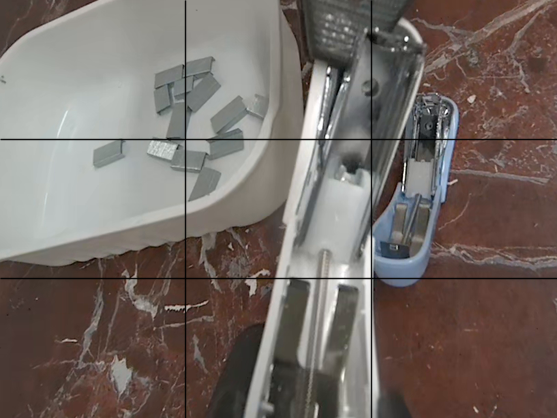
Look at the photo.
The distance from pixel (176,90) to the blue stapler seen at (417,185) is 198 mm.
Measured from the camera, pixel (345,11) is 106 mm away.
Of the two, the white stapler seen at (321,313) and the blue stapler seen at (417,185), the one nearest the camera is the white stapler.
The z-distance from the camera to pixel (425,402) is 220 mm.
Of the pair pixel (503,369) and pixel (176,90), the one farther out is pixel (176,90).
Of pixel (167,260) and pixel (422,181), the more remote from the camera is pixel (167,260).
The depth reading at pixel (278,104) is 225 mm.
